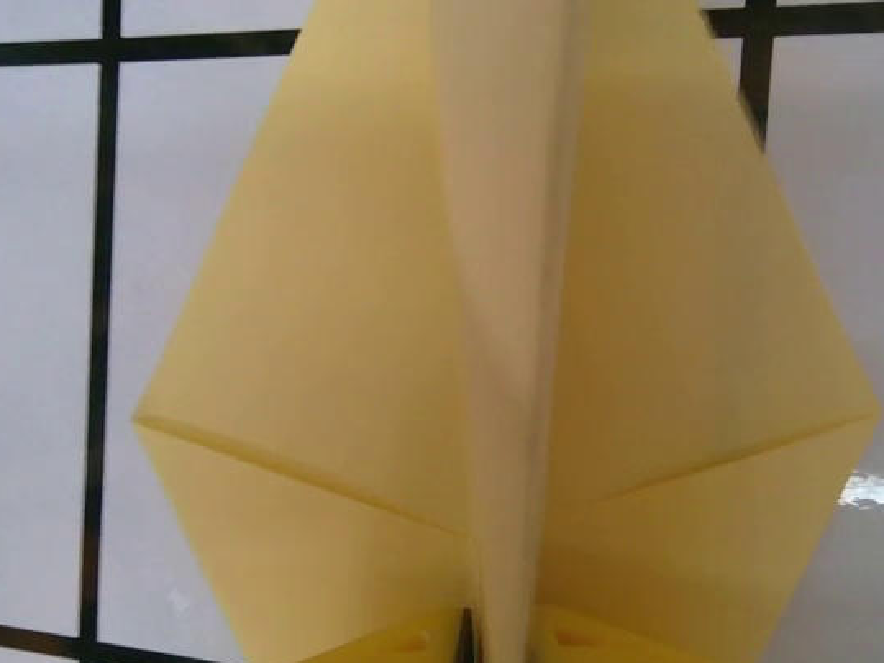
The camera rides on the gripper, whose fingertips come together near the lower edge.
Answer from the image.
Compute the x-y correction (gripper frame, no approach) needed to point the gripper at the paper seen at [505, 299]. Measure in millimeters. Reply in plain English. The gripper should go 2 mm to the right and 45 mm up.
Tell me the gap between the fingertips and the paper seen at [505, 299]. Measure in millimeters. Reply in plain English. The paper seen at [505, 299] is 48 mm away.
